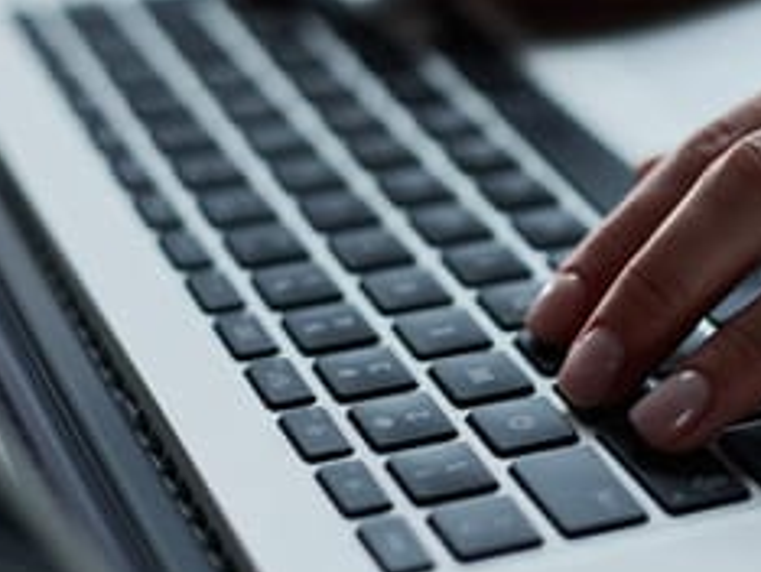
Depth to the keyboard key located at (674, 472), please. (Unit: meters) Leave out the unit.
0.621

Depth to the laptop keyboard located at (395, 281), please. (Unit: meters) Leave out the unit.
0.685

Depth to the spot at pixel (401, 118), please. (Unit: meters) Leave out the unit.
0.779

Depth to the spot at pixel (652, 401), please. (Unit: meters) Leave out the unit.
0.629

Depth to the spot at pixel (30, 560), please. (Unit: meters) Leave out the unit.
0.615

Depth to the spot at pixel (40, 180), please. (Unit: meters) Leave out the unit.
0.730

